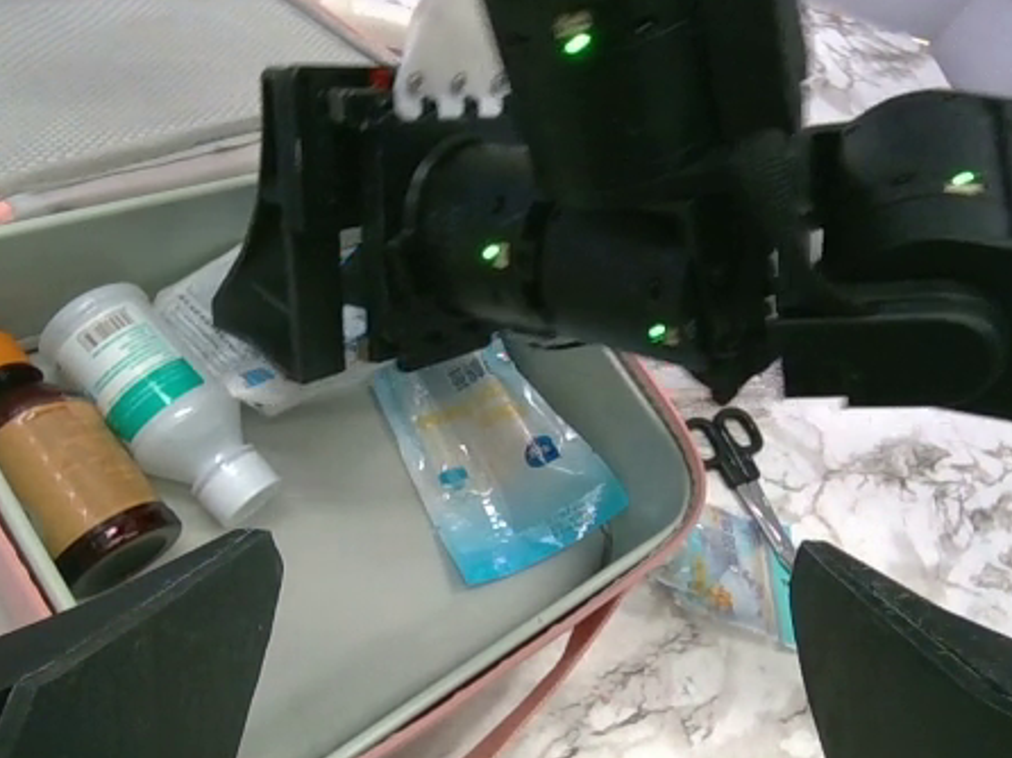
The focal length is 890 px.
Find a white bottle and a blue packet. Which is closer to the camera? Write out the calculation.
White bottle: at (175, 418), depth ≈ 33.5 cm
Blue packet: at (513, 486), depth ≈ 41.7 cm
Comparison: 33.5 < 41.7
Closer: white bottle
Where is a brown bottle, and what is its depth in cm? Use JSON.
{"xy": [94, 509], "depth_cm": 30.2}
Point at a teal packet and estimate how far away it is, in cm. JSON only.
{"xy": [729, 579], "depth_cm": 46.5}
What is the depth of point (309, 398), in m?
0.408
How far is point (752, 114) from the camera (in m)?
0.202
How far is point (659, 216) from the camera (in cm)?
22.9
